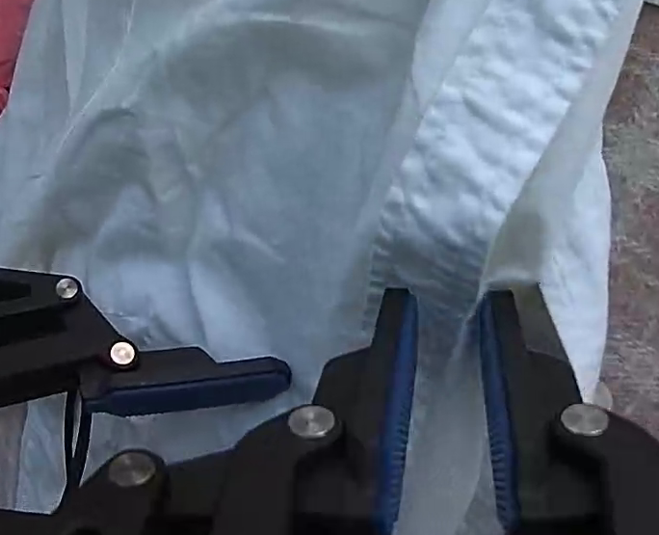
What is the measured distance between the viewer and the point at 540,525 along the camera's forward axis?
68 millimetres

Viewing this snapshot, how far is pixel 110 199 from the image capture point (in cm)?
18.9

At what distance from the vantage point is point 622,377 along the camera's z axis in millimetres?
118

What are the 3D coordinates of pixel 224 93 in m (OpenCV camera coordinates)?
(-0.029, -0.045, 0.152)

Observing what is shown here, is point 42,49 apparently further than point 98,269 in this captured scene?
Yes

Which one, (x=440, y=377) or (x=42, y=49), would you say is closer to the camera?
(x=440, y=377)

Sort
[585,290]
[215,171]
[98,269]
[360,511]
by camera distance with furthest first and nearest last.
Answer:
[98,269] > [215,171] > [585,290] > [360,511]

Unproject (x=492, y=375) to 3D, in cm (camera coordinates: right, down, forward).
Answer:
(2.6, 1.8, 9.5)

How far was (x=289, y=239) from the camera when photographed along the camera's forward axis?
149mm

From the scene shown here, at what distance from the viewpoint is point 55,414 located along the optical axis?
271 millimetres

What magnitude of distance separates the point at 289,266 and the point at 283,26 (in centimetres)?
5.9

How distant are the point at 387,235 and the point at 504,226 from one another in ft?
0.075

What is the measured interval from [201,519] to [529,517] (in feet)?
0.140

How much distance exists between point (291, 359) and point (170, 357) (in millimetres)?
33

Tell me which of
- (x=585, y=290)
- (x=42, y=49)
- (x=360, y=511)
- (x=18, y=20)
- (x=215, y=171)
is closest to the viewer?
(x=360, y=511)

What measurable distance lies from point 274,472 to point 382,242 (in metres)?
0.056

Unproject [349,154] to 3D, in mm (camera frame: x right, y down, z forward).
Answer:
(4, -26, 133)

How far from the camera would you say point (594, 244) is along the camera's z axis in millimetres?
113

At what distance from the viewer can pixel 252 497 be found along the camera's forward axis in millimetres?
71

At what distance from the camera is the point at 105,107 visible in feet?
0.561

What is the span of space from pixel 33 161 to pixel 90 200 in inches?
3.53

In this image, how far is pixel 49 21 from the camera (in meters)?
0.235

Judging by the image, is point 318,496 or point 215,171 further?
point 215,171
